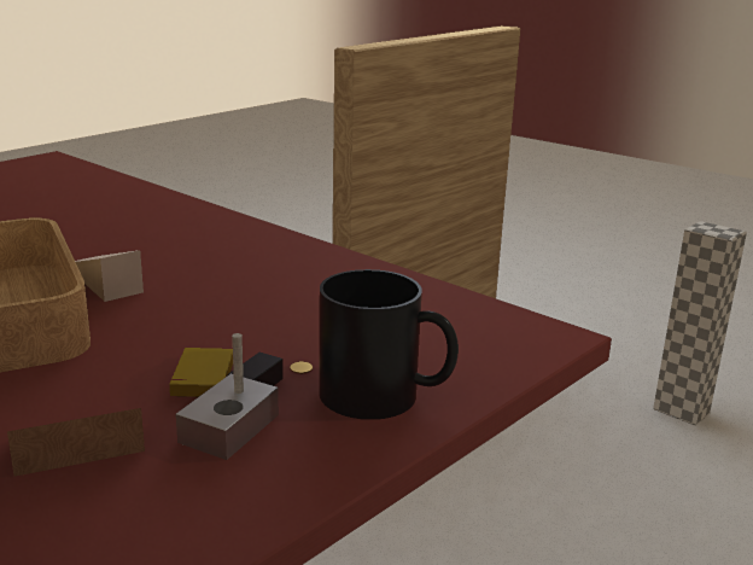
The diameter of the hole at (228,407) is 26 mm.
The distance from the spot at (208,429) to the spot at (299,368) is 165 mm.
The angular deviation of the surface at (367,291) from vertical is 0 degrees.
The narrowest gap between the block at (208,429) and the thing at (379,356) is 46 mm.
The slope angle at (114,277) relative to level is 90 degrees.
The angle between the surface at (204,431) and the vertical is 1 degree.
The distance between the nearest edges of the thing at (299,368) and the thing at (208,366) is 58 mm.
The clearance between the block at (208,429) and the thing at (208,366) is 10 mm.
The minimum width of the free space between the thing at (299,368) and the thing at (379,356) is 23 mm.
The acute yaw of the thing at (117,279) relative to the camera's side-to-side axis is 52 degrees.
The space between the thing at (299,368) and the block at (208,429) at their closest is 75 mm.
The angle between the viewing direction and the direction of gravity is 68 degrees.
